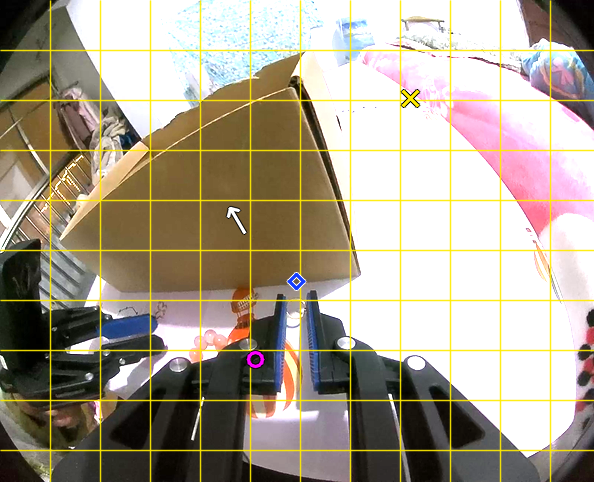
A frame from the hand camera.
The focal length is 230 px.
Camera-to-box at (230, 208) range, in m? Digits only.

0.097

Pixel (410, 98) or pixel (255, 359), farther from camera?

pixel (410, 98)

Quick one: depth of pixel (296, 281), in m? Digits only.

0.148

